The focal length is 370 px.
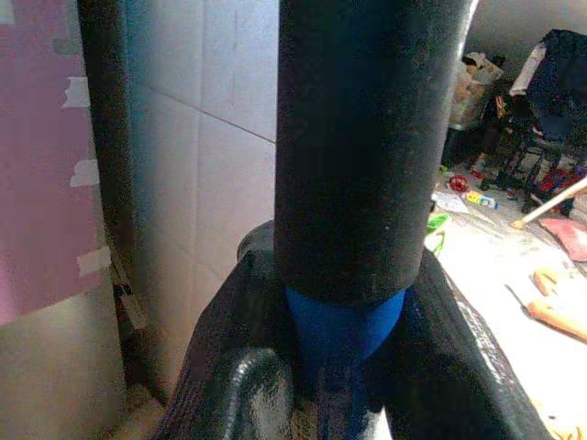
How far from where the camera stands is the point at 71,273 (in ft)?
1.69

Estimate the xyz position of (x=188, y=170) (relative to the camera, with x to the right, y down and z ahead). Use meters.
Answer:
(-0.137, -0.061, 0.489)

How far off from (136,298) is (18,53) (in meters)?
0.48

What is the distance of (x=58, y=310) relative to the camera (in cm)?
52.0

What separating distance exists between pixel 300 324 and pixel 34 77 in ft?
1.52

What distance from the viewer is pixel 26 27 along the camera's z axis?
0.38 metres

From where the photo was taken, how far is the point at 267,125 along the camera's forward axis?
0.37 m

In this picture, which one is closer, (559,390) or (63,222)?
(63,222)

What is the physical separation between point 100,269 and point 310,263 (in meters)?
0.58

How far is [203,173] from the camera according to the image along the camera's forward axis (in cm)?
46.9

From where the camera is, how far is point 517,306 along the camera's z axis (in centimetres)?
126.5

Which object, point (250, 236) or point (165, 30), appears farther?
point (165, 30)

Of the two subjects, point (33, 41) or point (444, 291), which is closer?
point (444, 291)

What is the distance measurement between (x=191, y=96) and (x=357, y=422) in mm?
433

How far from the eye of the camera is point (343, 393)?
0.214 feet

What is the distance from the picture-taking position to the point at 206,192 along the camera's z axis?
473 mm

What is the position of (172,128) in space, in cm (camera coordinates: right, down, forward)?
(-15.8, -11.5, 48.7)
